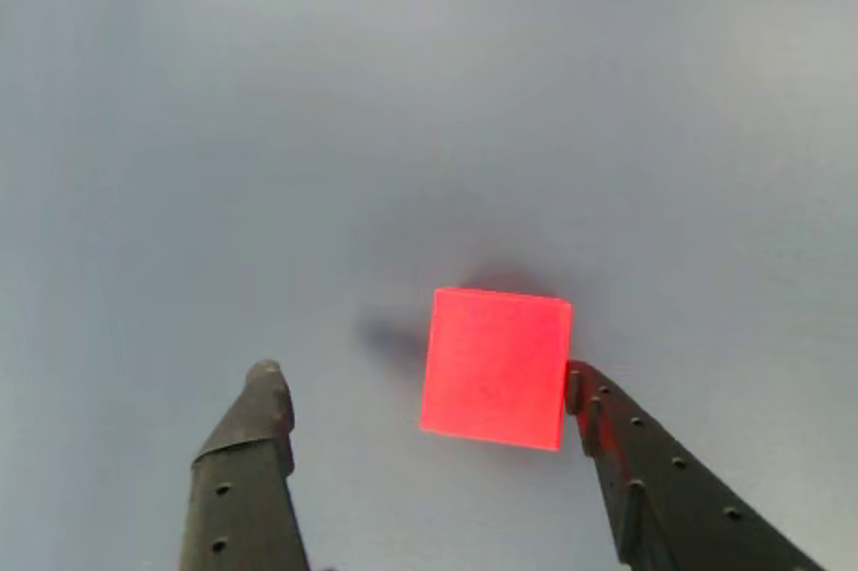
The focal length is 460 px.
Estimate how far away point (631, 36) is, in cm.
15.2
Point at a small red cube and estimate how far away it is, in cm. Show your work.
Position in the image: (498, 344)
Edges: (428, 361), (564, 375)
Span in pixels = √((564 - 428)² + (375 - 361)²) = 137 px
Actual span ≈ 3.4 cm
Distance = focal length · actual span / span in pixels = 460 · 3.4 / 137 = 11.4 cm
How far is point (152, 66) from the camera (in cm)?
16.0
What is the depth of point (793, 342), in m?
0.14
